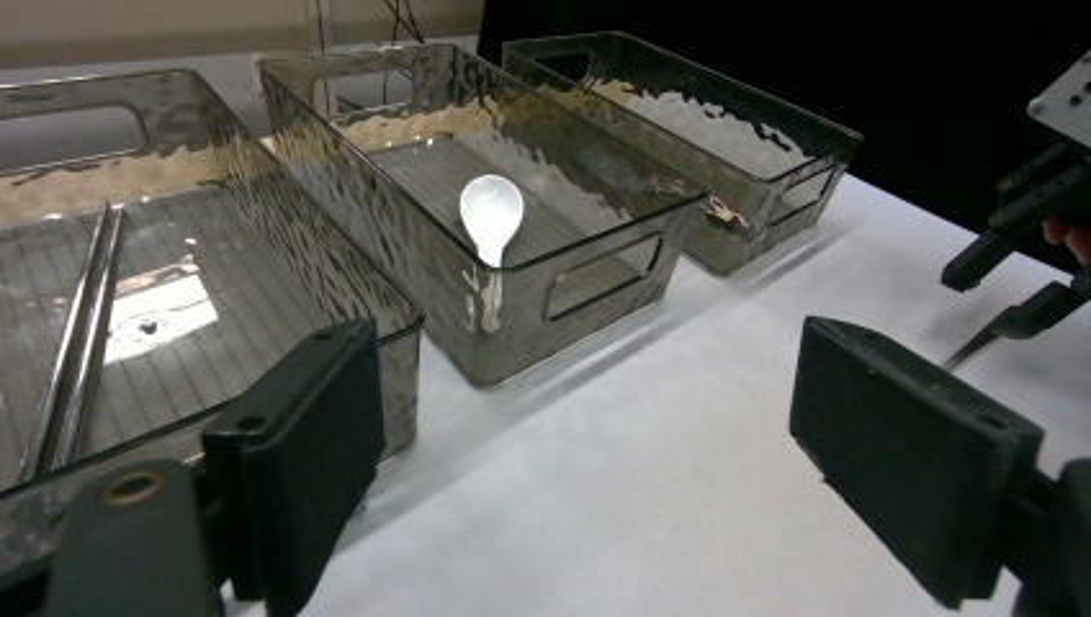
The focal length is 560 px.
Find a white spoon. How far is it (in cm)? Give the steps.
Pixel: (490, 201)
Edges: (462, 204), (515, 230)
Apparent size = sqrt((515 - 462)^2 + (230 - 204)^2) = 59 px
Physical size: about 4.0 cm
Distance from the camera = focal length * physical size / apparent size = 560 * 4.0 / 59 = 38.0 cm
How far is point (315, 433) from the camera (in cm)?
7.3
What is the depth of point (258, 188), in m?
0.310
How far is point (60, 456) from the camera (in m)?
0.217
